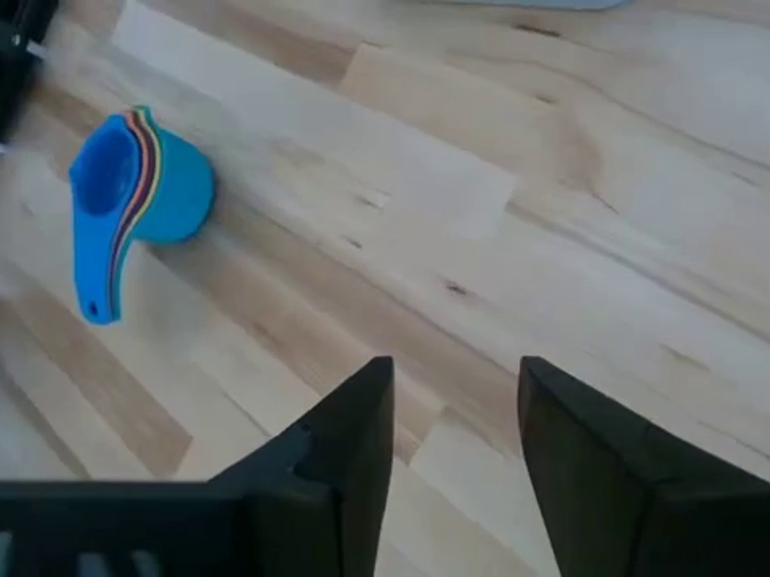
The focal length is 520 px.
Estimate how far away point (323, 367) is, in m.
0.33
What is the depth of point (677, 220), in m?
0.26
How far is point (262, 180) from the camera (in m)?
0.38
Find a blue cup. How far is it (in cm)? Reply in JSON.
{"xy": [140, 173], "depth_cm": 33.7}
